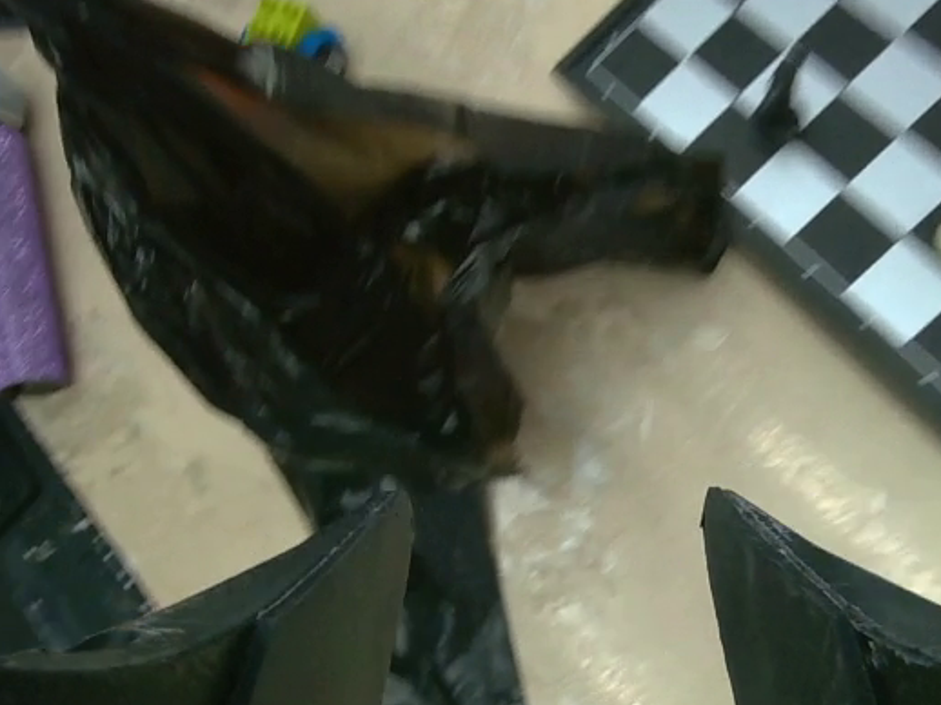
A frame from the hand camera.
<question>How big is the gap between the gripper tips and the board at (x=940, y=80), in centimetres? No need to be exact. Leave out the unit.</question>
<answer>31</answer>
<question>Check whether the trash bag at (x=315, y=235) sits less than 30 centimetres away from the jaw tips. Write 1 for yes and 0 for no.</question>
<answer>1</answer>
